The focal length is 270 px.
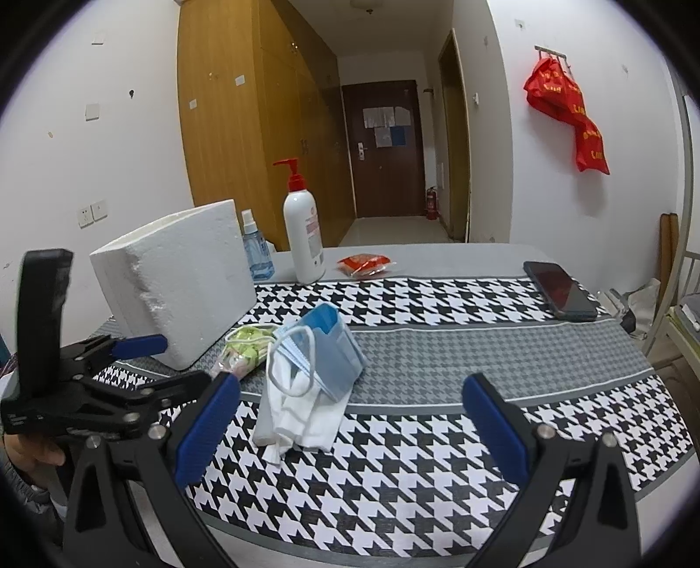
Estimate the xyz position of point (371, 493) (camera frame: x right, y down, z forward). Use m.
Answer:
(0.014, 0.131, 0.144)

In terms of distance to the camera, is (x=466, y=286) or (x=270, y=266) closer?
(x=466, y=286)

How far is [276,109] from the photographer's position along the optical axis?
1323mm

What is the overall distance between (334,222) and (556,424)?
8.994 feet

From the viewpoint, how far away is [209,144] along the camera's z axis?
1.25m

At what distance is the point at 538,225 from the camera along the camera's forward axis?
108.8cm

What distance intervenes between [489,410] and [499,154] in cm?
150.0

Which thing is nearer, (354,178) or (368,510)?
(368,510)

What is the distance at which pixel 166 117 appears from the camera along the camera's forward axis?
1.05 m

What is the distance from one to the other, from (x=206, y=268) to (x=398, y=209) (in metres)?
3.75

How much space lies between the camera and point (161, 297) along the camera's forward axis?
231 mm

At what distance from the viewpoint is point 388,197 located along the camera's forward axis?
3.66 m

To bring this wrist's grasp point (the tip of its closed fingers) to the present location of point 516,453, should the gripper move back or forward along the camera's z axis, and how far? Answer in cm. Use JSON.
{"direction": "back", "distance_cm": 7.0}

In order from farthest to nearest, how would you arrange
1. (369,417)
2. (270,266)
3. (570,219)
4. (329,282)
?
(570,219) > (270,266) > (329,282) > (369,417)

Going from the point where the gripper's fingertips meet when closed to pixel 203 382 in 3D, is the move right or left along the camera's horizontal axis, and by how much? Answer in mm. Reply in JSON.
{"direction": "left", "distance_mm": 95}

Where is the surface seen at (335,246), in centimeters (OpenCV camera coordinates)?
(-15.8, -52.9, 275.3)

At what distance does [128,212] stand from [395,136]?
3353mm

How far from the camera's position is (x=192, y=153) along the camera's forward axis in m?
1.29

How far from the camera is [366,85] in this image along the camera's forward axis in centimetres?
285.7

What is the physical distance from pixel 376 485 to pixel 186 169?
1866 millimetres

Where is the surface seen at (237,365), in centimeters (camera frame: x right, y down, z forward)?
(-10.6, 6.4, 23.0)

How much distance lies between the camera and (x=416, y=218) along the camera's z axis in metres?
3.64

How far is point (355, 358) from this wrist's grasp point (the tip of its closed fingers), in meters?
0.08

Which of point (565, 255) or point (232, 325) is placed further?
point (565, 255)

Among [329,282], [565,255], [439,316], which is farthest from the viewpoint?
[565,255]

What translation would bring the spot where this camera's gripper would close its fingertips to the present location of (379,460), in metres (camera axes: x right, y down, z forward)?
(0.020, 0.081, 0.037)

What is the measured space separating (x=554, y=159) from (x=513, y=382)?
1.33 meters
